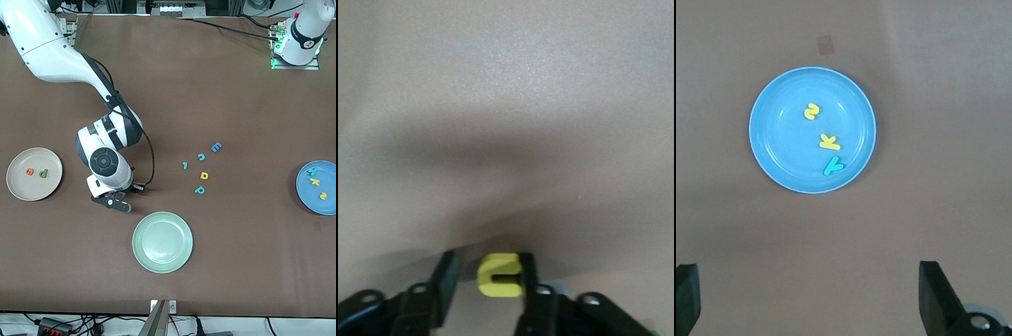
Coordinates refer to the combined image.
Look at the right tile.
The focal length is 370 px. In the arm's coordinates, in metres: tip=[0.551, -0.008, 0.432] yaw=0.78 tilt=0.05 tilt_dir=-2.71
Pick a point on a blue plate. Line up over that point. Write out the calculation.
Blue plate: pixel (776, 146)
Where the gripper would land: (840, 148)
Gap right in the image ≈ -0.103 m
Gap up in the image ≈ 0.004 m
Image right, in the arm's axes = (cos(yaw), sin(yaw)) = (cos(0.78), sin(0.78)) = (0.711, 0.703)
Image up, in the arm's axes = (-sin(yaw), cos(yaw)) = (-0.703, 0.711)
Move = gap right * image right + gap up * image up = -0.103 * (0.711, 0.703) + 0.004 * (-0.703, 0.711) = (-0.076, -0.070) m
Target = tip + move = (0.551, -0.008) + (-0.076, -0.070) = (0.475, -0.078) m
Length of the move = sqrt((-0.076)^2 + (-0.070)^2) = 0.103 m
Already lined up (within 0.02 m)? 0.103 >= 0.02, so no
